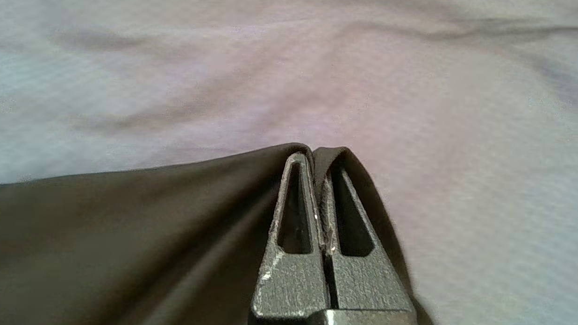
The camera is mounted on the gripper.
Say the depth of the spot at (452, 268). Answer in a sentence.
The distance from the camera to the spot at (452, 268) comes out to 0.195 m.
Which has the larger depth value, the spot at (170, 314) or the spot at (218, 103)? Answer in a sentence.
Between the spot at (170, 314) and the spot at (218, 103), the greater distance from the camera belongs to the spot at (218, 103).
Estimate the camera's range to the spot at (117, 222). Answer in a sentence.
The spot at (117, 222) has a depth from the camera of 0.163 m.
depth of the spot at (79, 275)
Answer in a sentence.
The depth at the spot at (79, 275) is 0.151 m.
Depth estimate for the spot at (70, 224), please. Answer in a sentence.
The camera sees the spot at (70, 224) at a depth of 0.162 m.
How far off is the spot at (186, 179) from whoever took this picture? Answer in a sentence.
Measured from the camera, the spot at (186, 179) is 0.173 m away.
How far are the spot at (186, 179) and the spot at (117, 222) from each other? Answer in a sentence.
The distance of the spot at (186, 179) from the spot at (117, 222) is about 0.043 m.
